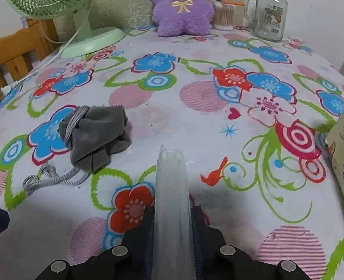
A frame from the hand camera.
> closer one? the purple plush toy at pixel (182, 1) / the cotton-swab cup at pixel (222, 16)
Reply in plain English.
The purple plush toy is nearer the lens.
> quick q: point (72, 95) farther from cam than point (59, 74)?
No
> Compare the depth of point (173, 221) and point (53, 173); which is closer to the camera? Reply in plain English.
Point (173, 221).
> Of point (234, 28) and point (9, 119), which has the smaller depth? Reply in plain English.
I'd say point (9, 119).
